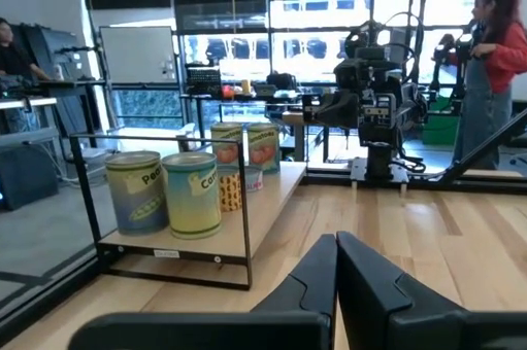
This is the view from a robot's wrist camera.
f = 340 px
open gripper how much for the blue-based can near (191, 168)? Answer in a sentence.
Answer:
The span of the blue-based can near (191, 168) from edge to edge is 6.3 cm.
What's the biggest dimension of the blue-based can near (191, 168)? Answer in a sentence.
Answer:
The maximum extent of the blue-based can near (191, 168) is roughly 10.9 cm.
